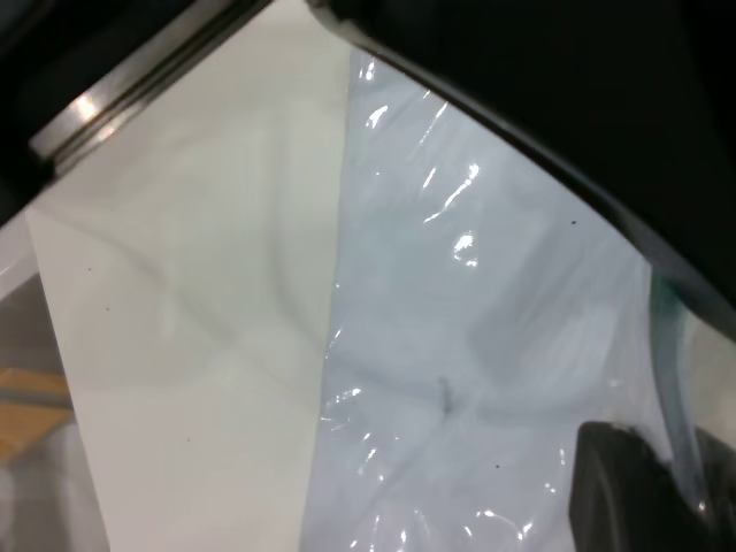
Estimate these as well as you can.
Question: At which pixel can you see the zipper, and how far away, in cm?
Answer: not visible

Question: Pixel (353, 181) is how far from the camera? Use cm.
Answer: 31.1 cm

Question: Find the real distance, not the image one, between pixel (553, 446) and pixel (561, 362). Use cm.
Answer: 3.0 cm

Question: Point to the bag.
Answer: (483, 345)

